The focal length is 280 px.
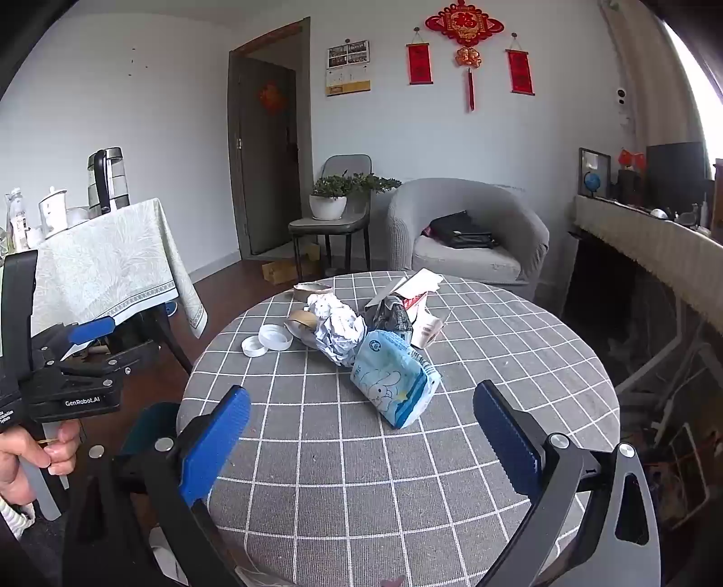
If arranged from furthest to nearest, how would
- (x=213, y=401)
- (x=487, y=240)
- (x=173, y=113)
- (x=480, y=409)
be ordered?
(x=173, y=113)
(x=487, y=240)
(x=213, y=401)
(x=480, y=409)

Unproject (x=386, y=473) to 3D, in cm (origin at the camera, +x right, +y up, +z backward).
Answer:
(1.8, -11.8, -16.8)

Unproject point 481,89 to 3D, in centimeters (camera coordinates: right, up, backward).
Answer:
(70.5, 125.6, -114.1)

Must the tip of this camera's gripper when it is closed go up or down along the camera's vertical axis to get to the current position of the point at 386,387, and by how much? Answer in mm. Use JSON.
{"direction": "down", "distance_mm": 30}

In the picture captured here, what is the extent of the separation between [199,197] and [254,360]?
2.165 m

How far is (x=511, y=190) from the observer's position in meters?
1.360

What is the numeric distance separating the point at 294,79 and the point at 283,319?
10.362 feet

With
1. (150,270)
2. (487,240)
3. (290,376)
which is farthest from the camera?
(487,240)

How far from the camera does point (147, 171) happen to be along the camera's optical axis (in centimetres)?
134.9

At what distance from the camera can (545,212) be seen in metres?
1.319

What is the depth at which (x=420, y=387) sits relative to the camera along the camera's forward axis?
0.647 ft

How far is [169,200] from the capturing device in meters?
1.601

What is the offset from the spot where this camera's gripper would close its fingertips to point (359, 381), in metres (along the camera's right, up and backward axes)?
(-0.003, -0.031, -0.109)

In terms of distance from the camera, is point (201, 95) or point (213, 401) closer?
point (213, 401)

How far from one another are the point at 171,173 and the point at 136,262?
156.0 centimetres

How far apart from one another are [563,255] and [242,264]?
244.1 cm

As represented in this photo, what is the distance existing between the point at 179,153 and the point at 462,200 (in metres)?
2.030

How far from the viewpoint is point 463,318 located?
35.5cm

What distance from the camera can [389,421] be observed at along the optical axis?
0.676ft

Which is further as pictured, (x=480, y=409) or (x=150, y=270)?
(x=150, y=270)

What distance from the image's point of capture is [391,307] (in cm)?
27.4

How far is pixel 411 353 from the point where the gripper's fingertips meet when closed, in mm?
92

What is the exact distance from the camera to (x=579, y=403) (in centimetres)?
19.6

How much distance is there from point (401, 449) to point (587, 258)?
1.520 metres

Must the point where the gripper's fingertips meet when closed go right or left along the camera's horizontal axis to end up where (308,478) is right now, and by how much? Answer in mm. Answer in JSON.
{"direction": "left", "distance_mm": 38}

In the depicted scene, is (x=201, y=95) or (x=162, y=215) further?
(x=201, y=95)

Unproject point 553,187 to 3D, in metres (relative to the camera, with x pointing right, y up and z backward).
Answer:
(1.132, 0.690, -1.231)
